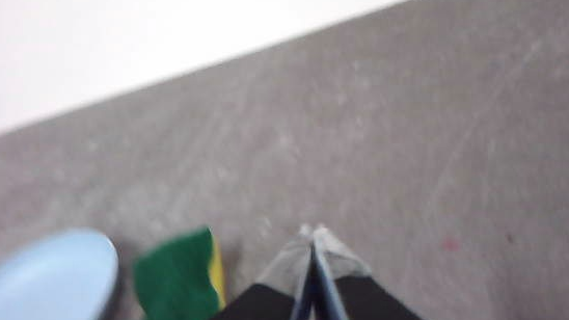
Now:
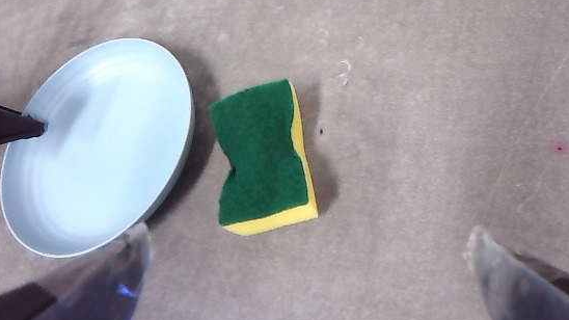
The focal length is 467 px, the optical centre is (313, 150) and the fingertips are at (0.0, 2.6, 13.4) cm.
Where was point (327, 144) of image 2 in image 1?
[244, 284]
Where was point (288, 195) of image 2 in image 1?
[197, 316]
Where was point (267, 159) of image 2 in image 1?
[182, 293]
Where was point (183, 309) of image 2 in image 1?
out of view
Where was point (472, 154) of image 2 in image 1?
[379, 265]
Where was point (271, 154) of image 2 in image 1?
[186, 287]
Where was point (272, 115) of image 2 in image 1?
[191, 256]
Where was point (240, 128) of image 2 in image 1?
[159, 273]
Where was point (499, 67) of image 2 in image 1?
[392, 200]
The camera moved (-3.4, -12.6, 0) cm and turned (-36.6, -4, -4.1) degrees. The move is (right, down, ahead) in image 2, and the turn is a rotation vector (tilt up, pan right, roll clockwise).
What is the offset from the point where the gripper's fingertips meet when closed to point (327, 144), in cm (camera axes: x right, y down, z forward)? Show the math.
Same point in image 1: (244, 284)
Lens distortion: small
Corrected for the turn = (244, 284) rotated by (36.6, 4, 4.1) degrees = (278, -30)
Shift in y = -30 − 144 = -174 px
Pixels from centre = -30 − 150 = -180 px
Depth = (focal length × move down − pixels from centre × move ahead) ÷ shift = (467 × (-12.6) − (-180) × 0) ÷ (-174) = (-5884.2 − 0) ÷ (-174) = -5884.2 ÷ (-174) = 33.8 cm
Right of the camera = (x − centre x) × depth ÷ focal length = (327 − 313) × 33.8 ÷ 467 = 1.0 cm
Down from the camera = (y − centre y) × depth ÷ focal length = (144 − 150) × 33.8 ÷ 467 = -0.4 cm
From the fingertips = (right, down, depth) − fingertips = (1.0, -0.4, 33.8) − (0.0, 2.6, 13.4) = (1.0, -3.0, 20.4) cm
Would closing now pinch that exact spot? no
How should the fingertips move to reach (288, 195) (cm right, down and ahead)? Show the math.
Same point in image 1: (197, 316)
Lens distortion: small
Corrected for the turn = (197, 316) rotated by (36.6, 4, 4.1) degrees = (233, -1)
Shift in y = -1 − 195 = -196 px
Pixels from centre = -1 − 150 = -151 px
Depth = (focal length × move down − pixels from centre × move ahead) ÷ shift = (467 × (-12.6) − (-151) × 0) ÷ (-196) = (-5884.2 − 0) ÷ (-196) = -5884.2 ÷ (-196) = 30.0 cm
Right of the camera = (x − centre x) × depth ÷ focal length = (288 − 313) × 30.0 ÷ 467 = -1.6 cm
Down from the camera = (y − centre y) × depth ÷ focal length = (195 − 150) × 30.0 ÷ 467 = 2.9 cm
From the fingertips = (right, down, depth) − fingertips = (-1.6, 2.9, 30.0) − (0.0, 2.6, 13.4) = (-1.6, 0.3, 16.6) cm
Would closing now pinch that exact spot? no
